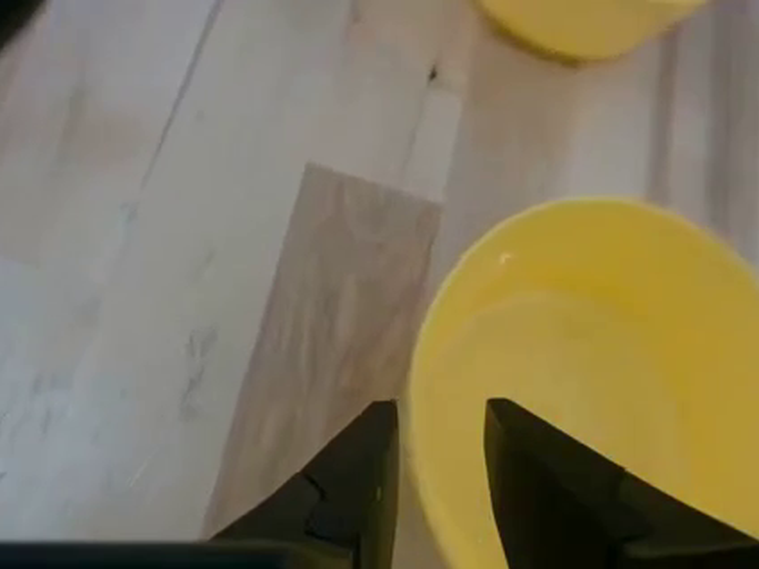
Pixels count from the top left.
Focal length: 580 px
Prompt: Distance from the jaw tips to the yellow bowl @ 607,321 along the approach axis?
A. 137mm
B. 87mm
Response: B. 87mm

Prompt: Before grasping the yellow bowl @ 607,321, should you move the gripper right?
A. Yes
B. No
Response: A. Yes

